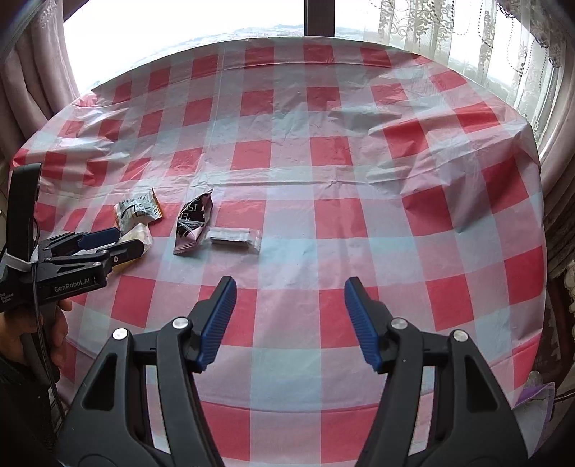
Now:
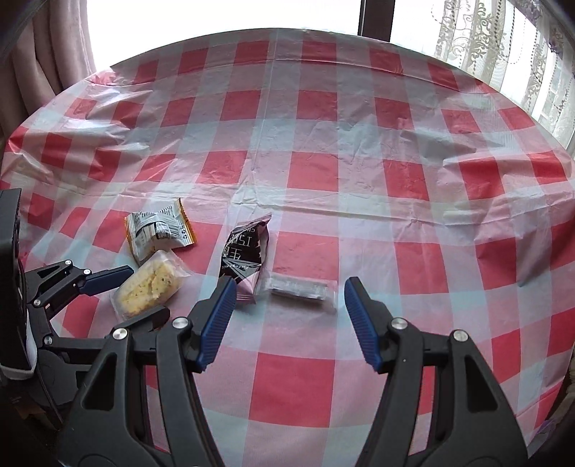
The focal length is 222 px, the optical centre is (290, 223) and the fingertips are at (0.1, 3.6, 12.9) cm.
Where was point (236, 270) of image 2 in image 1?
[186, 227]
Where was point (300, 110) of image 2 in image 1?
[243, 108]
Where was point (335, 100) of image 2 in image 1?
[271, 96]
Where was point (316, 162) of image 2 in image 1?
[254, 148]
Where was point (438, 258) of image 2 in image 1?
[358, 210]
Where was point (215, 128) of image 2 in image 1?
[179, 132]
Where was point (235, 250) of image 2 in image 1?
[186, 214]
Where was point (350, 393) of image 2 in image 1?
[269, 317]
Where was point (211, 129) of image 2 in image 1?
[176, 134]
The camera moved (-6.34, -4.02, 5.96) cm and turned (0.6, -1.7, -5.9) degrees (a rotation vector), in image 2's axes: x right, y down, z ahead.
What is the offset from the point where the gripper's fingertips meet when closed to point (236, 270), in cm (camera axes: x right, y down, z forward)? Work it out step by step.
Match in image 1: (186, 227)
Lens distortion: small
With the camera's turn undone = (186, 227) rotated by (-0.6, 1.7, 5.9) degrees = (194, 219)
Parallax in y = 219 − 270 = -51 px
Pixels from centre = 219 − 223 = -4 px
Depth = (focal length × move down − pixels from centre × move ahead) / parallax = (222 × (-4.02) − (-4) × 5.96) / (-51) = (-892.44 − (-23.84)) / (-51) = -868.6 / (-51) = 17.0 cm
Right of the camera = (x − centre x) × depth / focal length = (236 − 290) × 17.0 / 222 = -4.1 cm
Down from the camera = (y − centre y) × depth / focal length = (270 − 223) × 17.0 / 222 = 3.6 cm
Offset = (right, down, depth) − fingertips = (-4.1, 3.6, 17.0) − (0.1, 3.6, 12.9) = (-4.2, 0.0, 4.1) cm
Between the fingers? no
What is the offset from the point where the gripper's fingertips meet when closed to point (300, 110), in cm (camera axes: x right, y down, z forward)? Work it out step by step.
Match in image 1: (243, 108)
Lens distortion: too large to triangulate
Depth ≈ 27.9 cm
Right of the camera ≈ 1.4 cm
Down from the camera ≈ -15.7 cm
Offset = (right, down, depth) − fingertips = (1.4, -15.7, 27.9) − (0.1, 3.6, 12.9) = (1.3, -19.3, 15.0) cm
Between the fingers? no
